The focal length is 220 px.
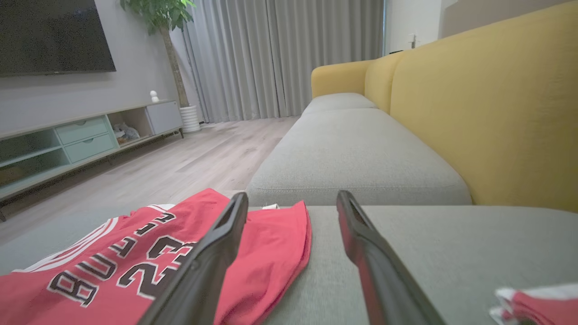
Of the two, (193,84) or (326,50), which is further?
(193,84)

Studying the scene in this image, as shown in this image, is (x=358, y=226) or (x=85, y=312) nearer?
(x=358, y=226)

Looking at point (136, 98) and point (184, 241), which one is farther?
point (136, 98)

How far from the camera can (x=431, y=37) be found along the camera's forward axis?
1442 mm

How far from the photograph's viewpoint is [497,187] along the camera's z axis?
1.503 feet

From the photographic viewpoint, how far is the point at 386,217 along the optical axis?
0.34 meters

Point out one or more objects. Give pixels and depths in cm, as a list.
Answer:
- garment (136,257): 29.4 cm

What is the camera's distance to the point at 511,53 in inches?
16.17

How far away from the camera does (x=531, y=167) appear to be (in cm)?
39.6

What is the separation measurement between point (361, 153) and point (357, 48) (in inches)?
119.11

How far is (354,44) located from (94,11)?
2923 mm

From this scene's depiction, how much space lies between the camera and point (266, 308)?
0.19 m

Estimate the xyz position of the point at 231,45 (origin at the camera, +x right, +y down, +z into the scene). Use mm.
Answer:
(-858, -2003, 3267)

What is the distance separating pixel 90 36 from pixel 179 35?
154.9 centimetres

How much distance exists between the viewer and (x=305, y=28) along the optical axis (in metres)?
3.01

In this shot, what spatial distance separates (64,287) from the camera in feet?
0.81

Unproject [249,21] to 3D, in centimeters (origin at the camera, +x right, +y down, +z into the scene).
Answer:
(-56.3, -225.2, 309.7)

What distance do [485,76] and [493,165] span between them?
20.3 centimetres
